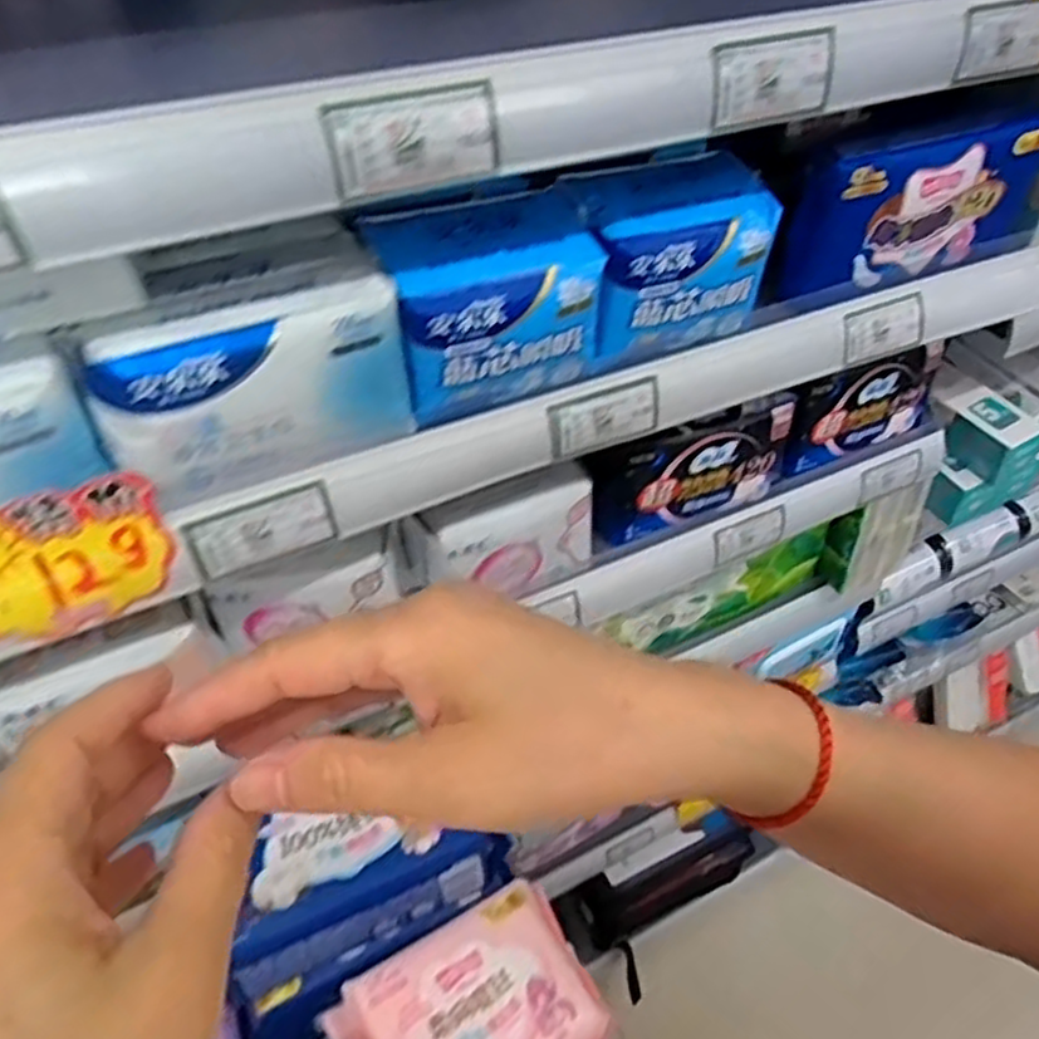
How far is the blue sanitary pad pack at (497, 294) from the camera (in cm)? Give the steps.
Edges: (400, 322), (605, 262)
Real size: about 10.7 cm
Size in the image = sqrt((605 - 400)^2 + (322 - 262)^2) = 214 px
Focal length: about 880 px
Depth = focal length * real size / size in the image = 880 * 10.7 / 214 = 44.0 cm
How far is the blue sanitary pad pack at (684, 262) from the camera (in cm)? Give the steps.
Edges: (595, 240), (782, 206)
Real size: about 10.4 cm
Size in the image = sqrt((782 - 595)^2 + (240 - 206)^2) = 190 px
Depth = focal length * real size / size in the image = 880 * 10.4 / 190 = 48.2 cm
